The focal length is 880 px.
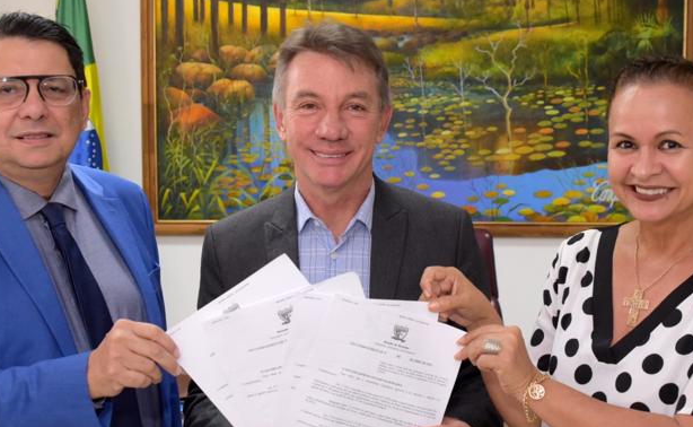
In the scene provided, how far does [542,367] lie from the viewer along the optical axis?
1.64 m

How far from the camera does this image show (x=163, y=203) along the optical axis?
4.33 metres

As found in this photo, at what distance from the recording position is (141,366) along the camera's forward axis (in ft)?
4.55

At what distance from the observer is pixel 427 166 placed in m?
4.21

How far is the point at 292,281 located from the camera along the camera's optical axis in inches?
55.6

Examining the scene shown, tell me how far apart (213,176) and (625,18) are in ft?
6.84

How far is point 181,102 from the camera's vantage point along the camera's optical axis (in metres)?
4.26

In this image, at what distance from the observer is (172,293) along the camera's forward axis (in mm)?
4412

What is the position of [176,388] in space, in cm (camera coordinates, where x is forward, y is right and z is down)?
(179, -34, 35)

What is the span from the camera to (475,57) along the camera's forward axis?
13.6 ft

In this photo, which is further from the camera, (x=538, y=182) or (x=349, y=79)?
(x=538, y=182)

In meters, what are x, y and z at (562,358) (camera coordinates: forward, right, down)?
(1.54, 0.38, 0.26)

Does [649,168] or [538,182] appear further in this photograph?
[538,182]

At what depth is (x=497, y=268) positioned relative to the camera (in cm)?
431

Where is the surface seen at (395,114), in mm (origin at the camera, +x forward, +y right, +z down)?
(4203, 235, -469)

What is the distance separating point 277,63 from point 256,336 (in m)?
0.56

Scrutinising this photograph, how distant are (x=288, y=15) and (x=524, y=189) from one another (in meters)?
1.39

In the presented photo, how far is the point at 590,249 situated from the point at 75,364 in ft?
3.06

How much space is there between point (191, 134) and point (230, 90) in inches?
11.2

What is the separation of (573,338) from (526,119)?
9.03 feet

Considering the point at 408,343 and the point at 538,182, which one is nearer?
the point at 408,343
